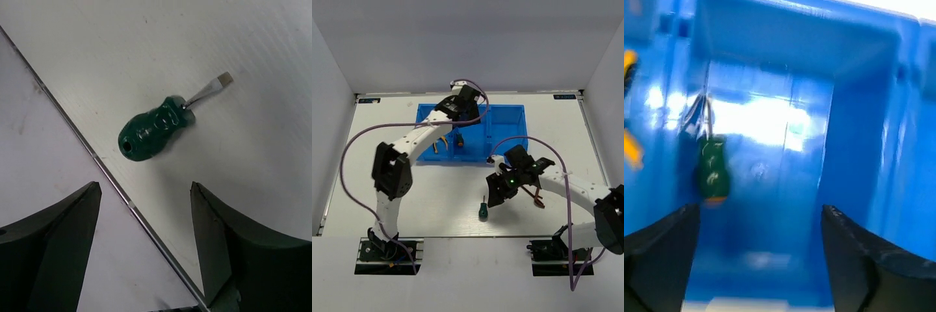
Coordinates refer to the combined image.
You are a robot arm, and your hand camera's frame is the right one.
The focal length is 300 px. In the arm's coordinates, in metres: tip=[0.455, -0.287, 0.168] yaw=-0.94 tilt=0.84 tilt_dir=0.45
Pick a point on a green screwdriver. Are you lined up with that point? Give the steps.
Green screwdriver: at (713, 171)
Going straight down, the gripper lands at: (735, 186)
Error right in the picture ≈ -0.022 m
Error up in the picture ≈ 0.016 m
Picture right, in the arm's axes = (cos(yaw), sin(yaw)) = (cos(-0.94), sin(-0.94)) = (0.590, -0.808)
Picture up, in the arm's axes = (-sin(yaw), cos(yaw)) = (0.808, 0.590)
Move = error right × picture right + error up × picture up = -0.022 × (0.590, -0.808) + 0.016 × (0.808, 0.590) = (0.000, 0.027) m
New position = tip + move = (0.455, -0.287) + (0.000, 0.027) = (0.455, -0.260) m
Length of the move = √(0.000² + 0.027²) = 0.027 m
Lined up (within 0.02 m)? 0.027 ≥ 0.02, so no
